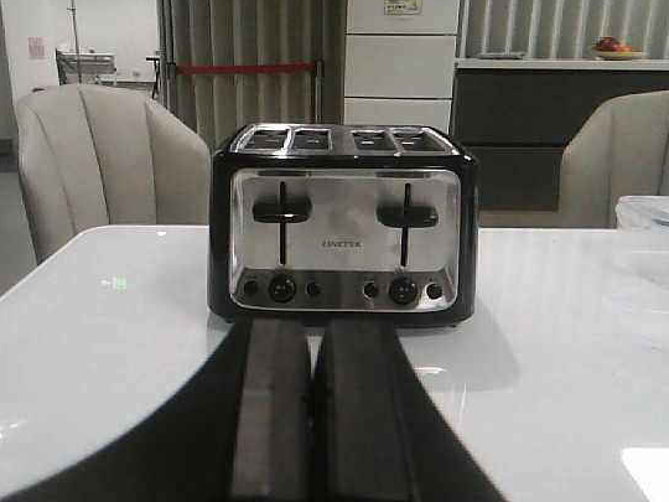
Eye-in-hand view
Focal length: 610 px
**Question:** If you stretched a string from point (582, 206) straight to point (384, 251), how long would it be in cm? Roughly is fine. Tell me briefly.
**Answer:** Point (582, 206) and point (384, 251) sit about 125 centimeters from each other.

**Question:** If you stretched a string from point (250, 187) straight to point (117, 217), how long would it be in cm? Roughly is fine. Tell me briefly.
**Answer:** Point (250, 187) and point (117, 217) sit about 110 centimeters from each other.

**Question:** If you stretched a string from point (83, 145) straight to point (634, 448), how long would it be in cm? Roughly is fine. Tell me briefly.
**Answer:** Point (83, 145) and point (634, 448) sit about 137 centimeters from each other.

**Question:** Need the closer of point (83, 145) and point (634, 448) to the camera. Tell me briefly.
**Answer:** Looking at point (83, 145) and point (634, 448), the camera sits closer to point (634, 448).

